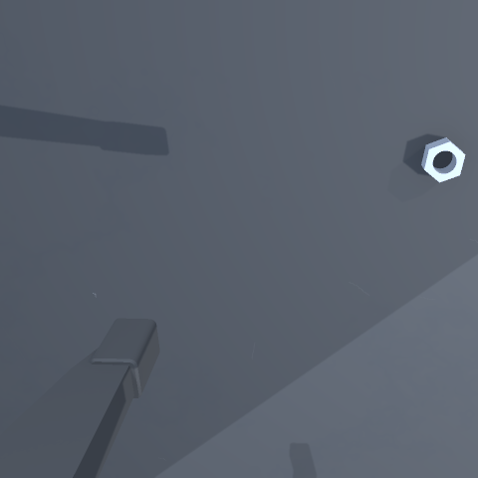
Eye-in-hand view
Is the gripper currently to the right of the nut @ 447,170, so that it must move left? Reply YES or NO. NO
Left or right of the gripper: the spot at 183,12? Left
Does pointing the jaws straight at the spot at 183,12 require an upward or a downward shift in the gripper camera image? Up
